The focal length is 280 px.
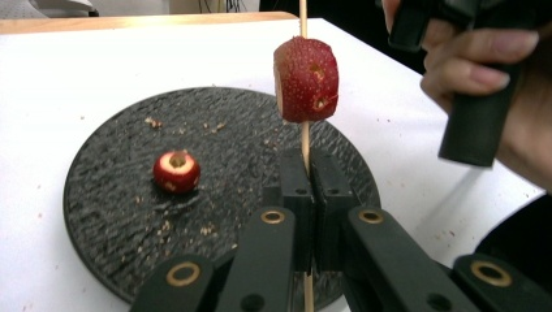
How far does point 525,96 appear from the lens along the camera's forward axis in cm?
13.4

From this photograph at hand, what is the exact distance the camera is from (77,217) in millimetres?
149

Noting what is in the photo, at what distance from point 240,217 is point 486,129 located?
14.3 cm

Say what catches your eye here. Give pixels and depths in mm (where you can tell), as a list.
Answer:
- black slate plate (117,260): 140 mm
- skewer (303,139)

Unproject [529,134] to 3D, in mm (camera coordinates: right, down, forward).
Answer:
(118, -10, 130)

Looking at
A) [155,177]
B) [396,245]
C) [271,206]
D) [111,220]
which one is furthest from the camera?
[155,177]

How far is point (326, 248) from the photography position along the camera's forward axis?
3.08 inches

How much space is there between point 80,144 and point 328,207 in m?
0.215

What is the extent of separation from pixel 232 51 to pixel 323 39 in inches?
7.83

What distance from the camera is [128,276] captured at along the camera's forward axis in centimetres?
13.5

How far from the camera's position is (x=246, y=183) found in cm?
20.9

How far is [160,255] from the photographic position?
15.1 cm

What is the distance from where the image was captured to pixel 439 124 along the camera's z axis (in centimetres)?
35.8

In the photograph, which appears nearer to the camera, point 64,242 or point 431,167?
point 64,242

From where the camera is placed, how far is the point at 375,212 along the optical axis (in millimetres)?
72

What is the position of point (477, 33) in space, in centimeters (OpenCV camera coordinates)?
(9.0, -5.5, 12.4)

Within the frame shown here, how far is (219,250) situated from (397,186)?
0.563ft

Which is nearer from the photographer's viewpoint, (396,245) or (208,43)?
(396,245)
